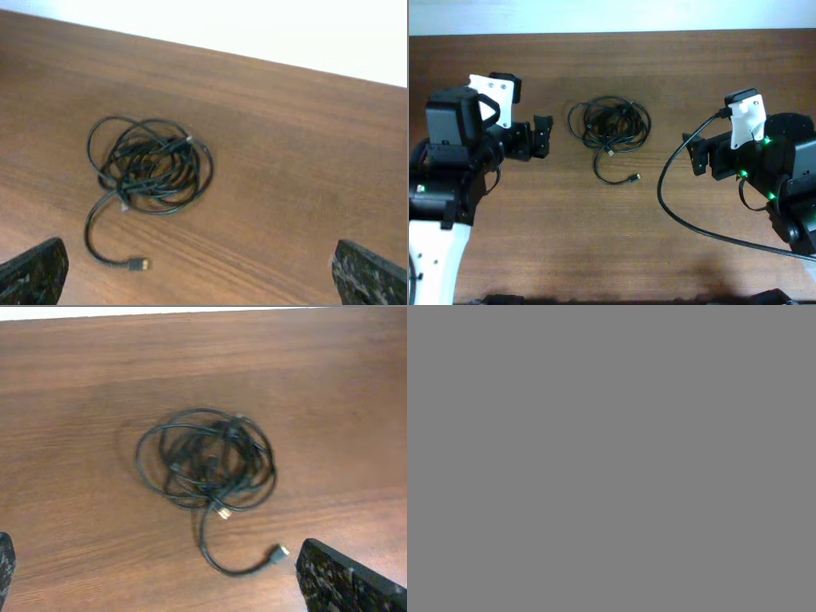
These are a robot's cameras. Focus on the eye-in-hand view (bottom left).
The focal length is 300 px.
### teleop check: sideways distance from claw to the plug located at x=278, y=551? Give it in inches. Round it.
6 inches to the right.

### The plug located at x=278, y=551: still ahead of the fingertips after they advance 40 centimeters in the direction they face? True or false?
False.

